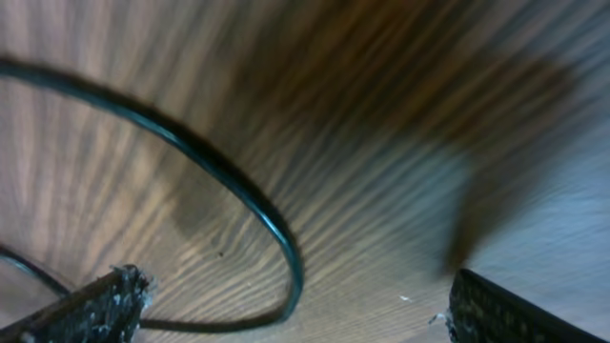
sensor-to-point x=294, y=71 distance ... 6.7 centimeters.
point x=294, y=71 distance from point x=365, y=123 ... 2.0 centimeters.
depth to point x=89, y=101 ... 8.5 centimeters.
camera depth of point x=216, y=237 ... 11.5 centimeters.
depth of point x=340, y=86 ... 6.7 centimeters.
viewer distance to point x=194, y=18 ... 6.4 centimeters.
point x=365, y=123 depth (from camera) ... 7.1 centimeters.
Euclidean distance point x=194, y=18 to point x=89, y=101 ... 4.4 centimeters.
